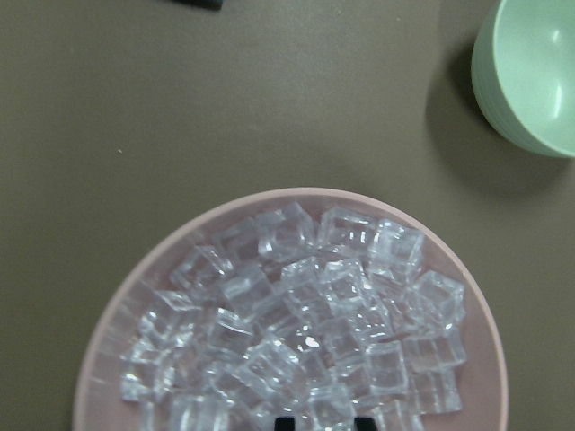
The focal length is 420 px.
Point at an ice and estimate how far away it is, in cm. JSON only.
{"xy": [346, 233], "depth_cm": 21.2}
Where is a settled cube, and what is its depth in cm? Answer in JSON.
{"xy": [396, 256], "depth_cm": 20.3}
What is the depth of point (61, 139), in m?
0.257
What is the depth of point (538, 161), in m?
0.331
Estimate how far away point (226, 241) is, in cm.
21.1
